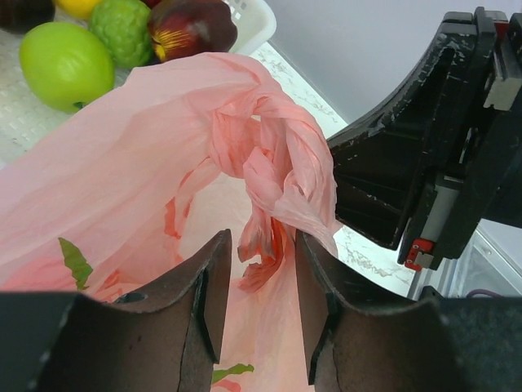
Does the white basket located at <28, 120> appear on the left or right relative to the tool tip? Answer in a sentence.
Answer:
In the photo, the white basket located at <28, 120> is found to the left of the gripper.
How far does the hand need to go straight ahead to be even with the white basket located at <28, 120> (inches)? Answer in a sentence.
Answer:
For the fingertips to be even with the white basket located at <28, 120>, the arm must advance 7.3 inches.
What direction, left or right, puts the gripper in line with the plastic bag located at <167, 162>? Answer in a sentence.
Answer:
The plastic bag located at <167, 162> is positioned to the gripper's left.
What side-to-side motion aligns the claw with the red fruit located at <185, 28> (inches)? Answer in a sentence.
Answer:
The horizontal offset in the image from the tool tip to the red fruit located at <185, 28> is 2.8 inches to the left.
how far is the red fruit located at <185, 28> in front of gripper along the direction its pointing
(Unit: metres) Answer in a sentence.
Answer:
The forward offset of the red fruit located at <185, 28> from the gripper's fingertips along the approach axis is 0.228 metres.
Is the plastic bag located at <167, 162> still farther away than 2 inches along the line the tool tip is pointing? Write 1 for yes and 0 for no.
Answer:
1
